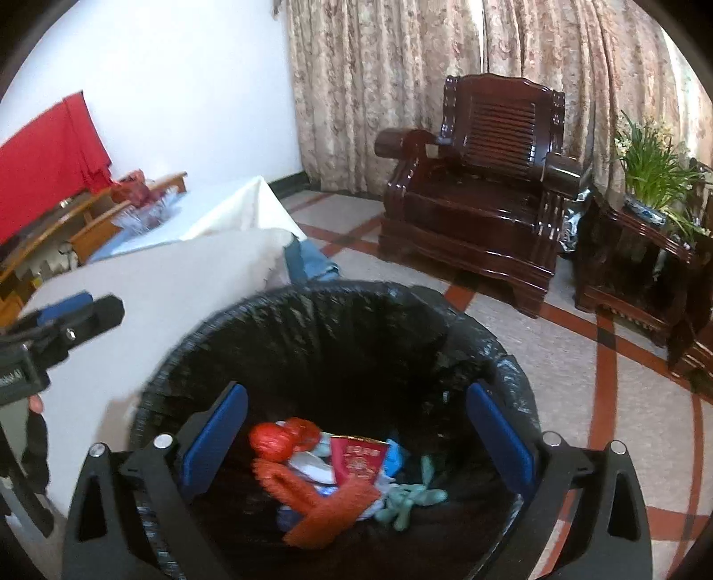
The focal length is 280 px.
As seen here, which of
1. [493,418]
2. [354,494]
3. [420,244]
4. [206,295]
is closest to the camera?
[493,418]

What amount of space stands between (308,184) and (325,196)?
1.419 feet

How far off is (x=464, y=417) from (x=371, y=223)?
1.607 metres

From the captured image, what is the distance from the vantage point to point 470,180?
1.283 meters

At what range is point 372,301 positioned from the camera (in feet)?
0.929

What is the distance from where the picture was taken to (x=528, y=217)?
0.854m

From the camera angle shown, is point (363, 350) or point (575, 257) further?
point (575, 257)

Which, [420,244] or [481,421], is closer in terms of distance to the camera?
[481,421]

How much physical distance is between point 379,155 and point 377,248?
514 millimetres

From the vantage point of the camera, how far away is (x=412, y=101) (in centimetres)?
143.3

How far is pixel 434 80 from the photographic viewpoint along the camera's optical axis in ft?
4.152

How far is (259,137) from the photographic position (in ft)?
6.493

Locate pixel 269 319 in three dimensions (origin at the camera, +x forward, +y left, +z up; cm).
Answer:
(29.0, 9.6, -1.6)

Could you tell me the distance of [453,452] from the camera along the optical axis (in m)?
0.234

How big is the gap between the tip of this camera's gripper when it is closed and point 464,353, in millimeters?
132

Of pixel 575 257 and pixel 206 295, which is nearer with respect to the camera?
pixel 206 295

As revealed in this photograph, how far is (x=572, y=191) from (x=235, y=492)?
3.538 ft

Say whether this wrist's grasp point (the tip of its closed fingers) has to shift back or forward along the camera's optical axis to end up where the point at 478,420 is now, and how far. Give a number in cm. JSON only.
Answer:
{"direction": "back", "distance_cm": 2.7}

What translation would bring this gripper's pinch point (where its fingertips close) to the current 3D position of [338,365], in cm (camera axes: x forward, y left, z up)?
(19.4, 2.4, -3.6)

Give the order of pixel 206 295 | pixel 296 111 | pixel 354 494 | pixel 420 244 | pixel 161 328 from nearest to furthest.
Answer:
1. pixel 354 494
2. pixel 161 328
3. pixel 206 295
4. pixel 420 244
5. pixel 296 111

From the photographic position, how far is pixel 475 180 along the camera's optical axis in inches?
50.31

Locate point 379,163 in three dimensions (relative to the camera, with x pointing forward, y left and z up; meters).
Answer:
(1.918, -0.170, 1.090)

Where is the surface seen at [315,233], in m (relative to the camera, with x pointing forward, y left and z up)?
(1.652, 0.259, 0.442)

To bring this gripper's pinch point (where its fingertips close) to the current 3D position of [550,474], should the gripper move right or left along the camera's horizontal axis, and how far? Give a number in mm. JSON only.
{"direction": "right", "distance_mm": 52}

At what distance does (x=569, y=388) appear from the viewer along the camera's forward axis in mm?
679

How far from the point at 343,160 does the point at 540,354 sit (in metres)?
2.038

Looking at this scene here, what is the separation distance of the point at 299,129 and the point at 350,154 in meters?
0.661
